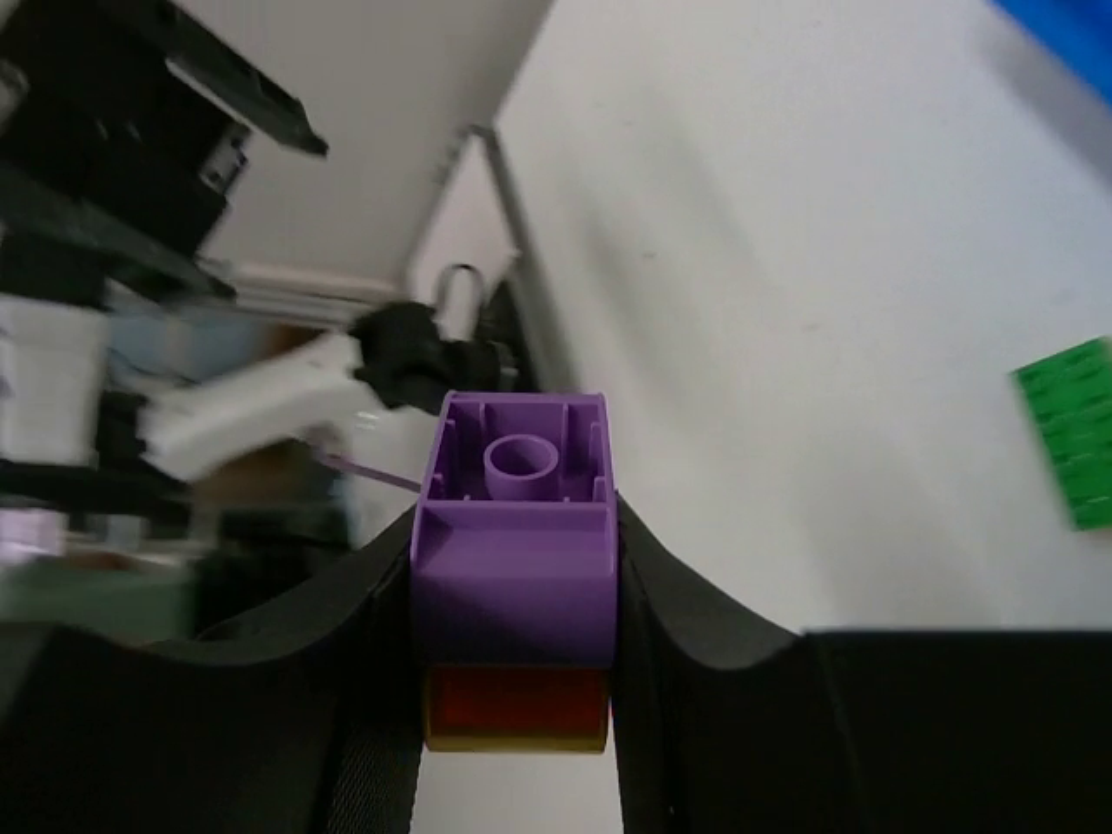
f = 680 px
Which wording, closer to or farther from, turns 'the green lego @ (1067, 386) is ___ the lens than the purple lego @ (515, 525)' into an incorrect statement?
Closer to.

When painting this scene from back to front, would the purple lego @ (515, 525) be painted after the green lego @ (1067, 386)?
Yes.

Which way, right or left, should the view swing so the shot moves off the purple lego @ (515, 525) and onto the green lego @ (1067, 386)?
Right.

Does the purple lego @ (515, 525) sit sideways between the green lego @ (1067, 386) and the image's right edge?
No.

